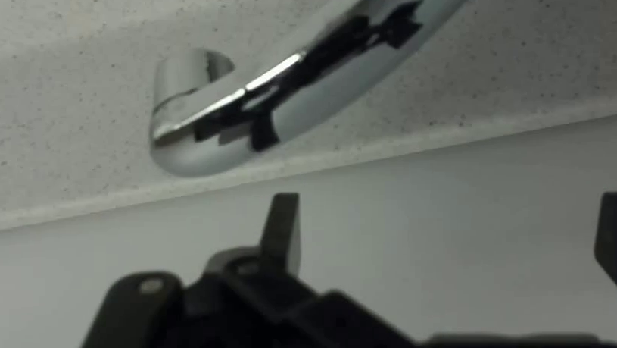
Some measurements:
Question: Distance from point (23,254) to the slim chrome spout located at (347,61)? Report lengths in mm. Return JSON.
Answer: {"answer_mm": 207}

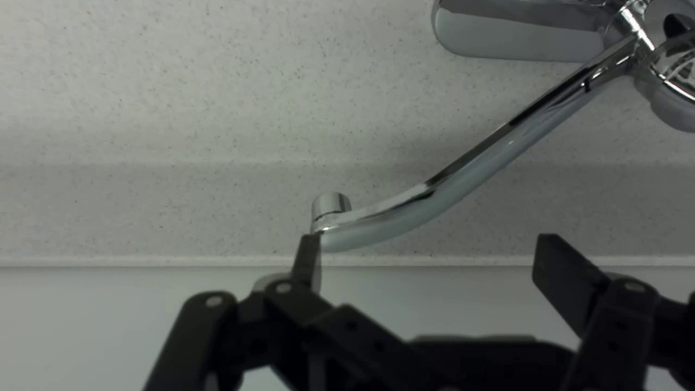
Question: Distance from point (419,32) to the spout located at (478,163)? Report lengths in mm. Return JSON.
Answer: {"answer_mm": 117}

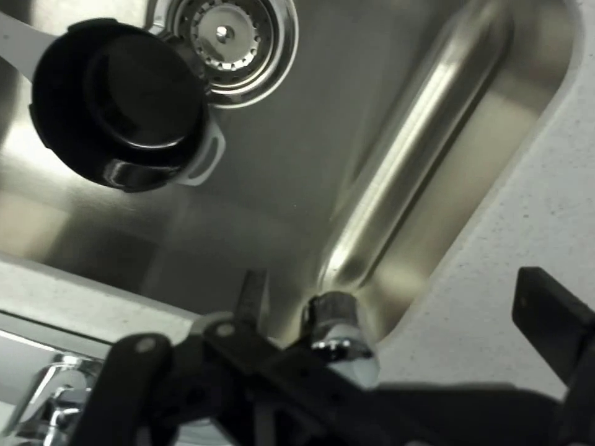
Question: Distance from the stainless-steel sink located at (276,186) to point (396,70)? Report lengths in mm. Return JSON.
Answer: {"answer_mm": 144}

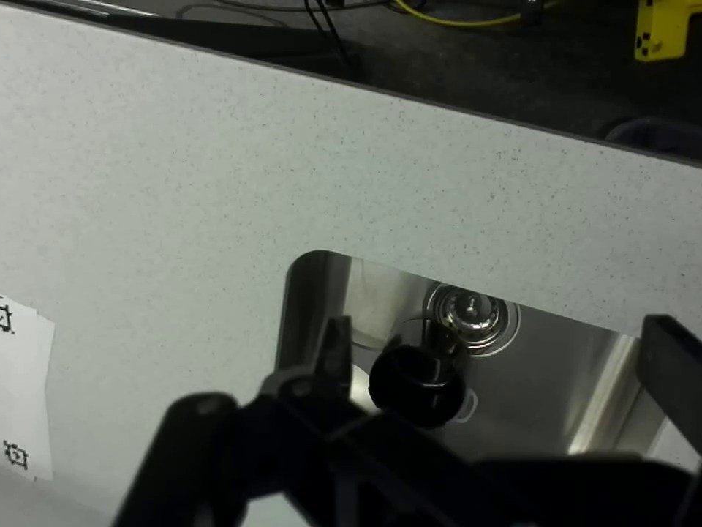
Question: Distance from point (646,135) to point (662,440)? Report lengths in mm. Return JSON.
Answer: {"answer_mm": 863}

